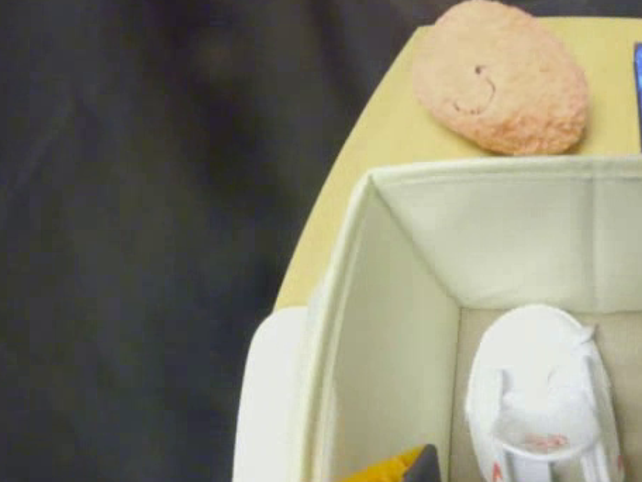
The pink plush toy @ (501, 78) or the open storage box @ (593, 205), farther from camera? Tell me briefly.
I think the pink plush toy.
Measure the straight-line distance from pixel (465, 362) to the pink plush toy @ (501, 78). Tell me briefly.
Best guess: 9.8 inches.
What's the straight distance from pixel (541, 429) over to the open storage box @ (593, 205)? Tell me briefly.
My estimate is 5.4 inches.
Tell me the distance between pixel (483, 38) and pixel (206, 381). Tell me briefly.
Just about 23.5 inches.
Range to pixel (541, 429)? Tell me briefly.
It's roughly 7.9 inches from the lens.
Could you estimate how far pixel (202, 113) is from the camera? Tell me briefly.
The camera is 23.7 inches from pixel (202, 113).
